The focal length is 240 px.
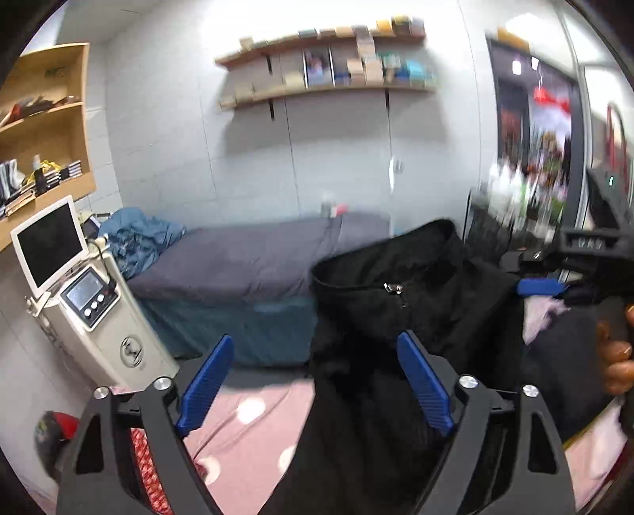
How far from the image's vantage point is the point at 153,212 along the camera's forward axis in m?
1.701

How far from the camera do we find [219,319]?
1096 mm

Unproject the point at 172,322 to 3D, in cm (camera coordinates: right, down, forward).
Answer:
(-78.2, 31.9, 114.4)

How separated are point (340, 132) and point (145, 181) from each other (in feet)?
5.199

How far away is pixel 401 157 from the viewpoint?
51.26 inches

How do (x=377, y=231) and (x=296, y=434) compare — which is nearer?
(x=296, y=434)

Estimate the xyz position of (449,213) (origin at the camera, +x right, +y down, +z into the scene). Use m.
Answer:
(0.893, -0.336, 1.437)

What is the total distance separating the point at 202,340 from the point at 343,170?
1.275 metres

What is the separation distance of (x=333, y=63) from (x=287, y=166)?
0.721 m

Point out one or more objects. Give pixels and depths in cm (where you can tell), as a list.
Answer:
- black zip-up jacket [396, 317]
- pink dotted bedspread [246, 420]: 46.9 cm
- grey bed [246, 257]: 117.8 cm
- screen [86, 290]

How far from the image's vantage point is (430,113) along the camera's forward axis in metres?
1.130

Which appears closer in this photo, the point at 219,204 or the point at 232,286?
the point at 232,286

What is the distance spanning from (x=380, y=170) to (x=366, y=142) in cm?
19.1

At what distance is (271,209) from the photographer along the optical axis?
1.593 meters

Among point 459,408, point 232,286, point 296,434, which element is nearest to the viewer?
point 459,408

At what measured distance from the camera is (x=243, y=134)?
1.365m

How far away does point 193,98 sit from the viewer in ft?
4.125

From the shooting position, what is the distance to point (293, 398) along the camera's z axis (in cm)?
52.2
